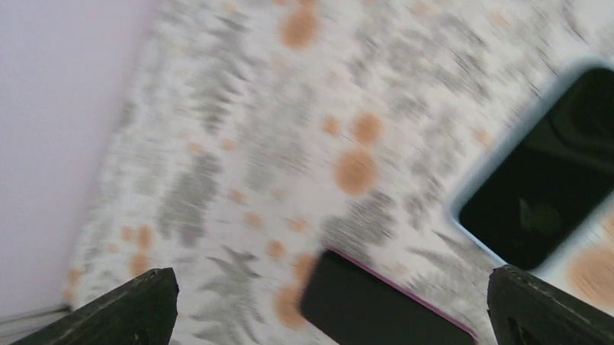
To sit at the horizontal centre of the frame, the black phone at [580, 151] should move left.
For horizontal centring in the image, the phone case at [490, 161] has to move to the left.
